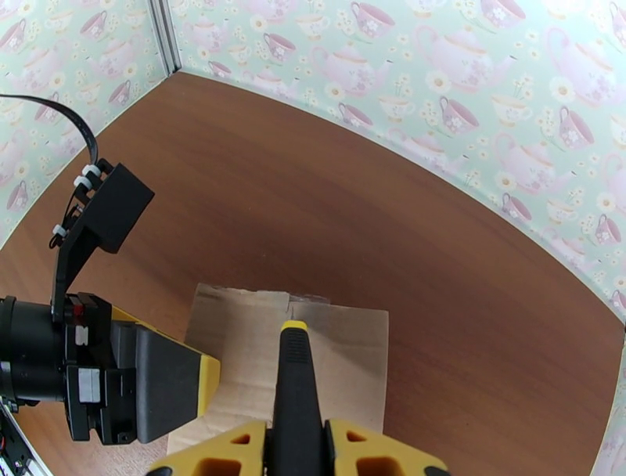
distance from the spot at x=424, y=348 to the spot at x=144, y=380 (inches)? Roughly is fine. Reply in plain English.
Estimated: 13 inches.

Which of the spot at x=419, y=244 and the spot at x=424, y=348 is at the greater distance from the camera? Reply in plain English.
The farther one is the spot at x=419, y=244.

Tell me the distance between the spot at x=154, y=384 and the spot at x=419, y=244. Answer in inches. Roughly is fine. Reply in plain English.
15 inches or so.

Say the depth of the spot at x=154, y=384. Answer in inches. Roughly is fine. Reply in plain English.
Close to 5 inches.

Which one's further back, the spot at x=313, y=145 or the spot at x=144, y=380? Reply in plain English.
I'd go with the spot at x=313, y=145.

